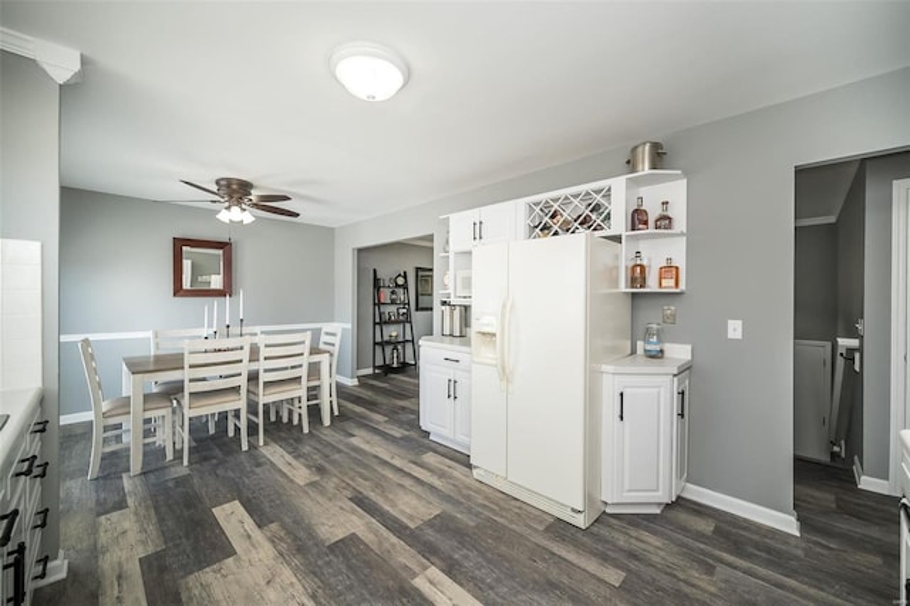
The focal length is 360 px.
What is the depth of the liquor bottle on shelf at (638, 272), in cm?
254.5
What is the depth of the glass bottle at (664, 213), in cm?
246.7
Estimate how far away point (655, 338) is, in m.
2.535
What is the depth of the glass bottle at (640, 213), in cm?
249.0
